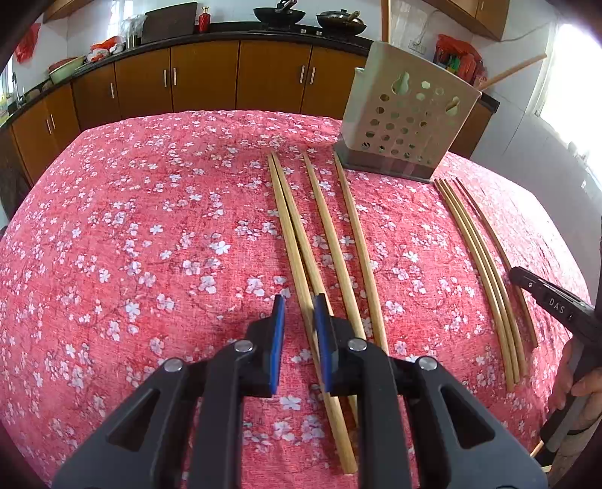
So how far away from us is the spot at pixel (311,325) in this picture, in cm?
12.5 cm
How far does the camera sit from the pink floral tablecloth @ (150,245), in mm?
141 mm
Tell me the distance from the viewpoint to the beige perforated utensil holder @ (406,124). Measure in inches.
7.7 in
